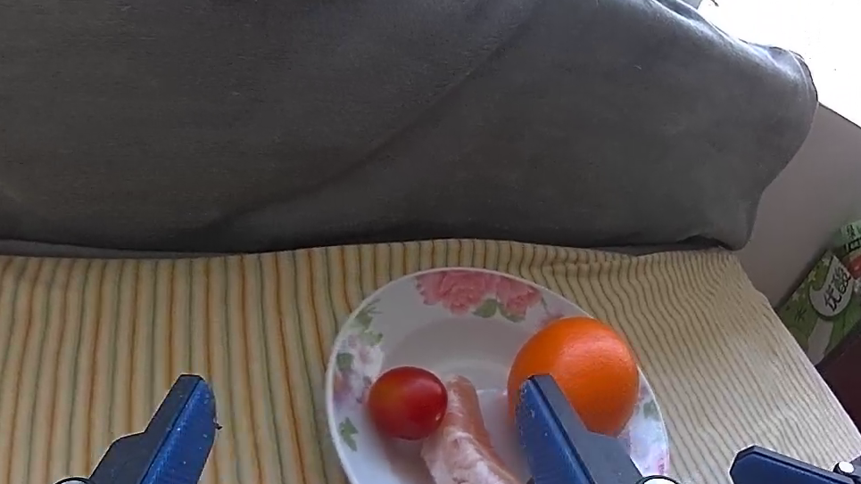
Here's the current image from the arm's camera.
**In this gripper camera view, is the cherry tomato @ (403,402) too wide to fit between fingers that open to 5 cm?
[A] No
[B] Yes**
A

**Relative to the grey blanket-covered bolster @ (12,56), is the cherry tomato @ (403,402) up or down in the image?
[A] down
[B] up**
A

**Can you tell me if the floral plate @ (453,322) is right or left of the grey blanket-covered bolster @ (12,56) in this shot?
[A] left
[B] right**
B

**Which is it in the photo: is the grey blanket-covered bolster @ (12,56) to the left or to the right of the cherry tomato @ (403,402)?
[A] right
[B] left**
B

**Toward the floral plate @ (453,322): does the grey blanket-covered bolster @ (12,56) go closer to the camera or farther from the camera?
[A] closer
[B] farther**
B

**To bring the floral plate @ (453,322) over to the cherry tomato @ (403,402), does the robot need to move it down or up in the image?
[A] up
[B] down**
B

